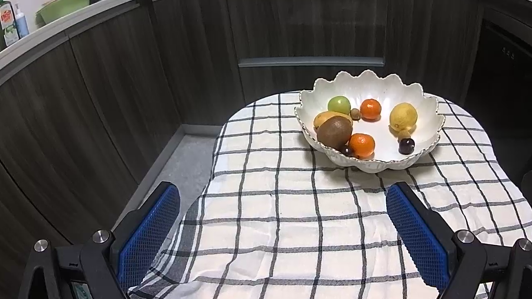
the kiwi @ x=334, y=134 z-depth (centimeters):
40.6
farther of the white scalloped bowl and the lemon @ x=402, y=116:
white scalloped bowl
the checked cloth camera depth (centimeters):
28.2
the kiwi @ x=334, y=134 physical width (centimeters):
5.3
